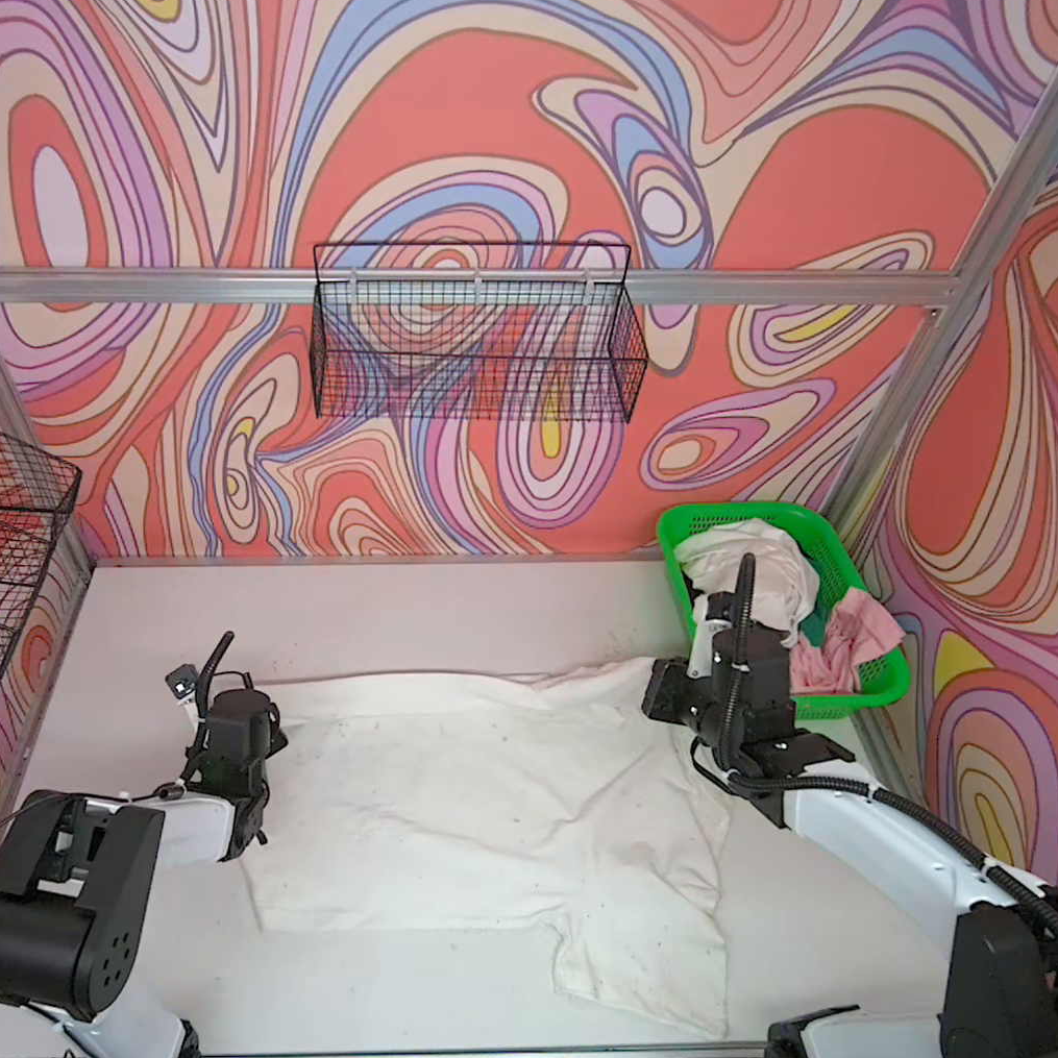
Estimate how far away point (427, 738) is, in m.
1.030
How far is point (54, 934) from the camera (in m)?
0.466
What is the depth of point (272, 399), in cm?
107.0
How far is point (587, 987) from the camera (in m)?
0.818
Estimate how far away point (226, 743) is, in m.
0.749
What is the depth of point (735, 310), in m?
0.988
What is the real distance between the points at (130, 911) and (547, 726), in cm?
65.2
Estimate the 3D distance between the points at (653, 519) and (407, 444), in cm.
39.9
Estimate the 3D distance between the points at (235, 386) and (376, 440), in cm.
21.2
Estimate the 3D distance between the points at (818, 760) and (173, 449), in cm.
92.9
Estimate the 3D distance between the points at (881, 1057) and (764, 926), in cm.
28.9
